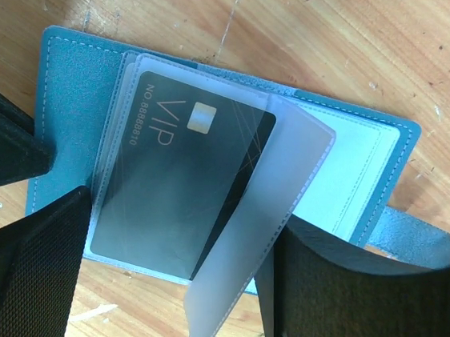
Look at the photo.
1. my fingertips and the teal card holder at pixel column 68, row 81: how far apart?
62 millimetres
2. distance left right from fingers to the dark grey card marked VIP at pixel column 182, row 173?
right: 6 millimetres
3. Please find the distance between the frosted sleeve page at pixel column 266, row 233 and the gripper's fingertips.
52 millimetres
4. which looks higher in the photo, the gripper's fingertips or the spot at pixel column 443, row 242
the gripper's fingertips
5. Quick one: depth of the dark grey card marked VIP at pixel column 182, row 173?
139 millimetres
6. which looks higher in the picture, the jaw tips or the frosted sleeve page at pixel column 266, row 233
the jaw tips
